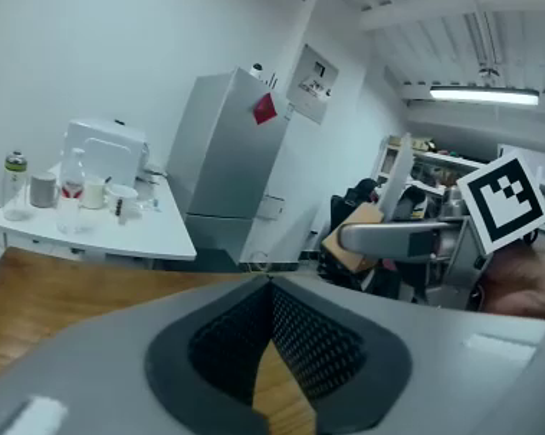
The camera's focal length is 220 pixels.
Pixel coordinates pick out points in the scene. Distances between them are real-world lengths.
distance from the spot at (396,128) to the spot at (330,88): 1.7m
depth to the spot at (361,52): 1.8m
estimated depth of the spot at (269,224): 2.0m
closest to lens, the spot at (340,145) or the spot at (327,76): the spot at (327,76)
the spot at (396,128) farther than the spot at (68,101) by: 1.9m
